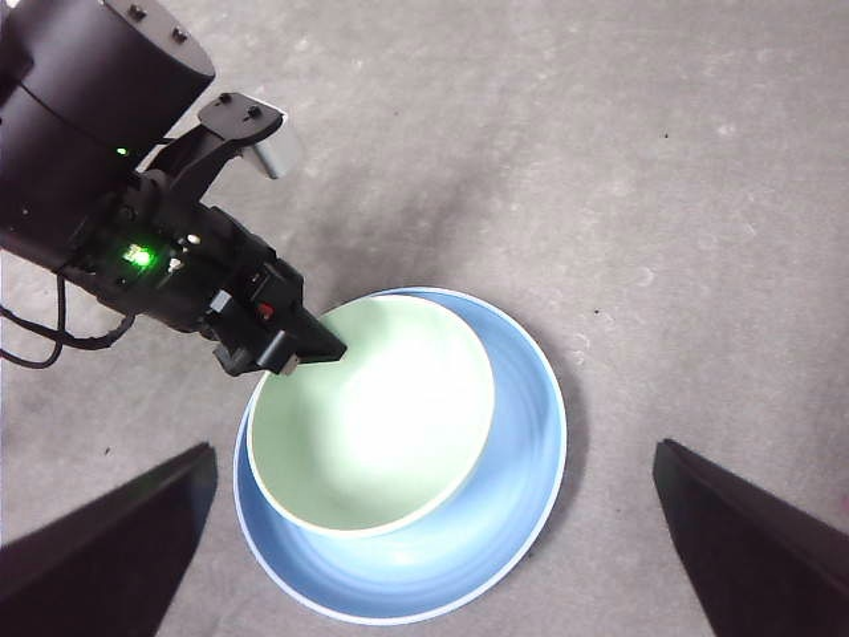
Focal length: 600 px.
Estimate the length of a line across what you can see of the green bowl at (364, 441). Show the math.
True span ≈ 14.0 cm
Opposite edges: (280, 512), (468, 325)
Span in pixels = √((468 − 280)² + (512 − 325)²) = 265 px
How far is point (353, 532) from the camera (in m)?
0.296
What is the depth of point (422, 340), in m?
0.360
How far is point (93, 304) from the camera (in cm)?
49.3
